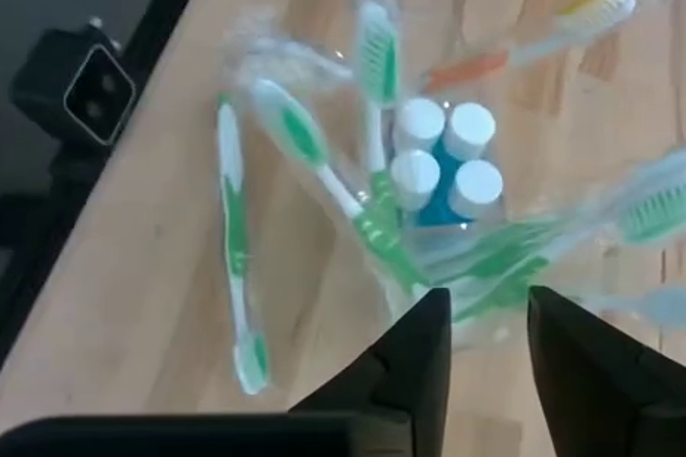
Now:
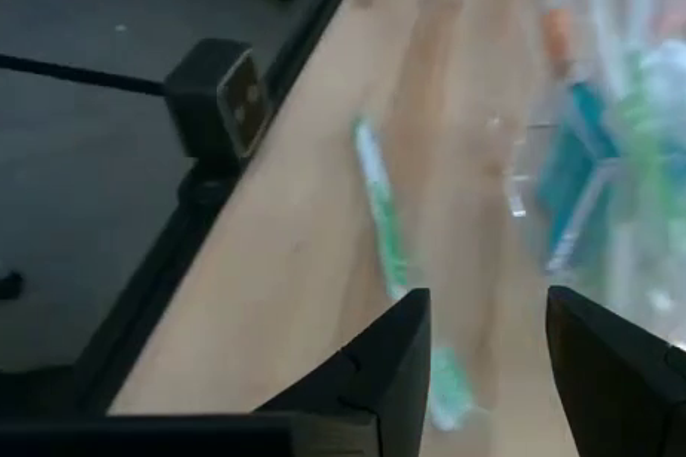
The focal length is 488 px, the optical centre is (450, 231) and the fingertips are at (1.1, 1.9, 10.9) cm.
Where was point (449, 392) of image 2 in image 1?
[251, 365]
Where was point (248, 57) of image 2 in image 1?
[98, 51]
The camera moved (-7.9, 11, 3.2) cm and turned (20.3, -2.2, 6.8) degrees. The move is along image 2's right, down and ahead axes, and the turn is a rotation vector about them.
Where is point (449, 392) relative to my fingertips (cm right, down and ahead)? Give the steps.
In image 1: (251, 365)
Lens distortion: small
Without the rotation = (251, 365) rotated by (-20.3, 2.2, -6.8) degrees = (268, 605)
Parallax in y = 605 - 392 = 213 px
Pixels from centre = 605 - 231 = 374 px
Depth = (focal length * move down - pixels from centre * move ahead) / parallax = (488 * 11 - 374 * 3.2) / 213 = (5368 - 1196.8) / 213 = 4171.2 / 213 = 19.6 cm
Right of the camera = (x - centre x) * depth / focal length = (449 - 450) * 19.6 / 488 = 0.0 cm
Down from the camera = (y - centre y) * depth / focal length = (392 - 231) * 19.6 / 488 = 6.5 cm
Offset = (right, down, depth) - fingertips = (0.0, 6.5, 19.6) - (1.1, 1.9, 10.9) = (-1.1, 4.6, 8.7) cm
Between the fingers? no
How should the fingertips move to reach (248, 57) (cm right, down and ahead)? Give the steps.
In image 1: (98, 51)
Lens distortion: small
Without the rotation = (98, 51) rotated by (-20.3, 2.2, -6.8) degrees = (134, 271)
Parallax in y = 271 - 57 = 214 px
Pixels from centre = 271 - 231 = 40 px
Depth = (focal length * move down - pixels from centre * move ahead) / parallax = (488 * 11 - 40 * 3.2) / 214 = (5368 - 128) / 214 = 5240 / 214 = 24.5 cm
Right of the camera = (x - centre x) * depth / focal length = (248 - 450) * 24.5 / 488 = -10.1 cm
Down from the camera = (y - centre y) * depth / focal length = (57 - 231) * 24.5 / 488 = -8.7 cm
Offset = (right, down, depth) - fingertips = (-10.1, -8.7, 24.5) - (1.1, 1.9, 10.9) = (-11.2, -10.6, 13.6) cm
Between the fingers? no
